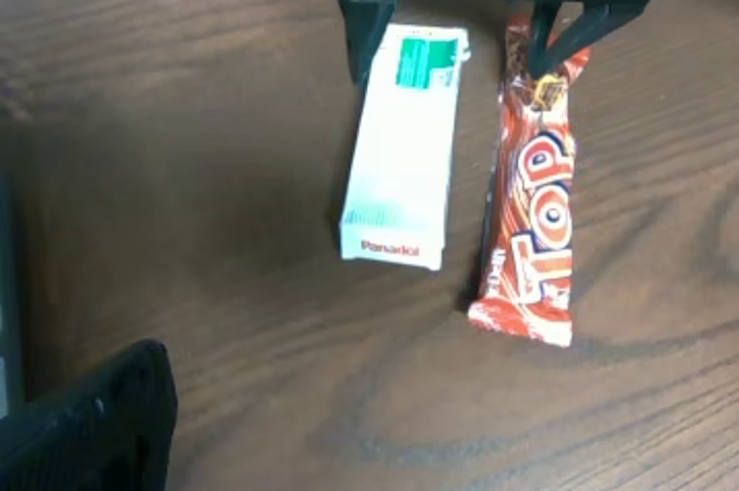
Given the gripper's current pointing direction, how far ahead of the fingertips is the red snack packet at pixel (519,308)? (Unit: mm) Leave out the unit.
191
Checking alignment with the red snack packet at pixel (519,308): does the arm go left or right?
right
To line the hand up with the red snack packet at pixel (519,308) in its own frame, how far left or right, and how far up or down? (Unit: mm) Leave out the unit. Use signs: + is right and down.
[26, 144]
